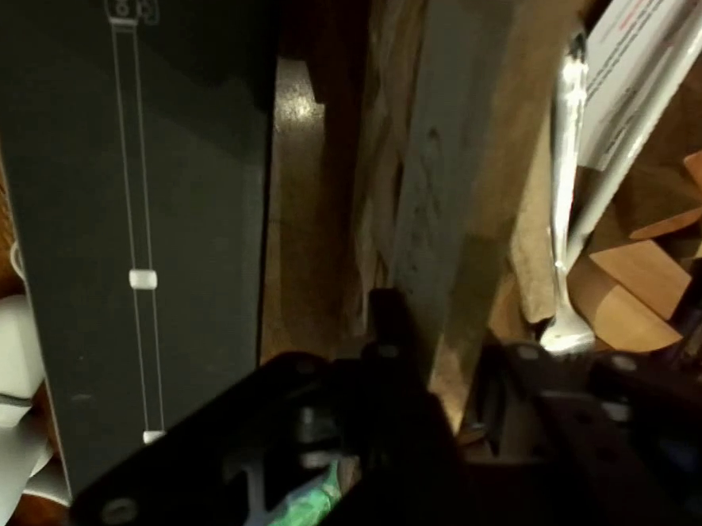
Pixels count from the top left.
1. Estimate the camera's range to the surface at [23, 97]. (in centimeters)
about 16.9 centimeters
2. Is the surface at [281, 224] in excess of 40 centimeters from the lens? Yes or no?
no
3. How far does the surface at [293, 261] lie from the point of view of this shot, in centimeters?
about 28.7 centimeters
